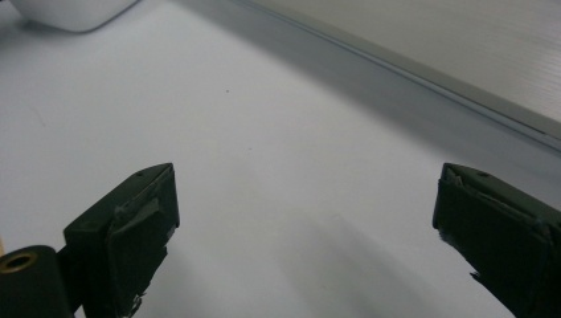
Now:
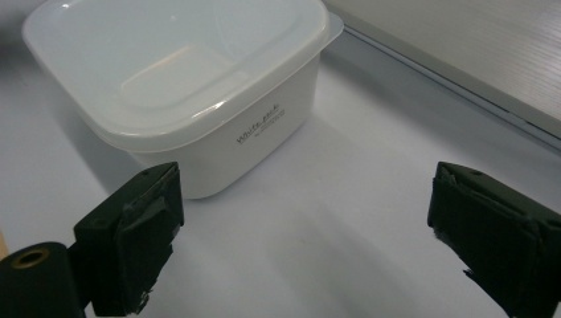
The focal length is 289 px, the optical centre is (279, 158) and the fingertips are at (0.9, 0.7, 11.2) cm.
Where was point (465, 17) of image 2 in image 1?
[481, 33]
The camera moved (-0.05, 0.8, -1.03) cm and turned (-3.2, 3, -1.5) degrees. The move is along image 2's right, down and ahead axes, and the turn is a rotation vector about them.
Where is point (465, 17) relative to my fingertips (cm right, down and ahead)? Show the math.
In image 1: (481, 33)
Lens distortion: small
Without the rotation = (481, 33) rotated by (3.2, -3, 1.5) degrees = (467, 23)
Parallax in y = 23 − 17 = 6 px, too small to triangulate
Estimated depth ≈ 20.3 cm
Right of the camera ≈ 13.2 cm
Down from the camera ≈ -10.0 cm
From the fingertips = (right, down, depth) − fingertips = (13.2, -10.0, 20.3) − (0.9, 0.7, 11.2) = (12.3, -10.7, 9.1) cm
Would closing now pinch that exact spot? no
